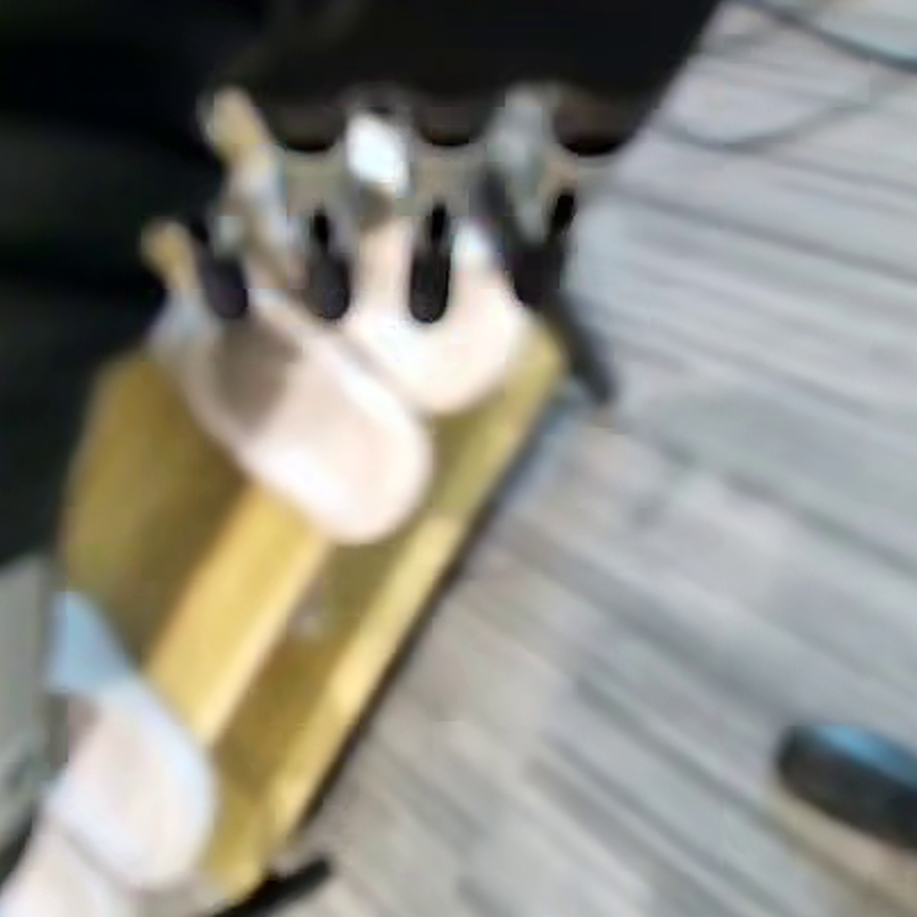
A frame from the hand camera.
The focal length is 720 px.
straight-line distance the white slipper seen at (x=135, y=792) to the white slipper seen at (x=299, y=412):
25.1 centimeters
